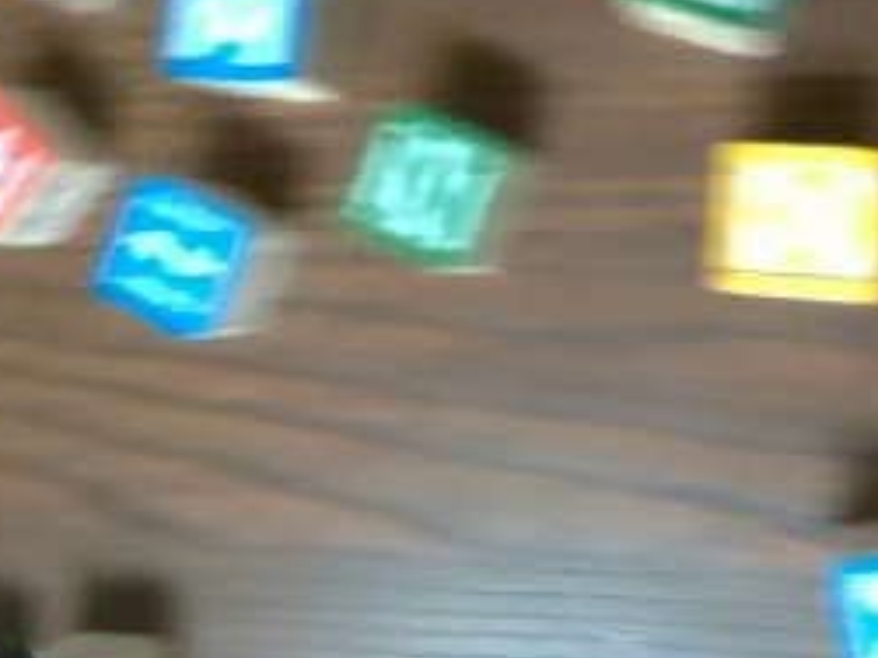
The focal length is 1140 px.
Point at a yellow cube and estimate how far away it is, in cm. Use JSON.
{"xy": [806, 197], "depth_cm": 22.5}
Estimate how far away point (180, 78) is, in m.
0.296
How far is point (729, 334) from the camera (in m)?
0.259
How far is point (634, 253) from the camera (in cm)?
26.5
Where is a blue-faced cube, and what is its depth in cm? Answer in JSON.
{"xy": [190, 267], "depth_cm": 26.3}
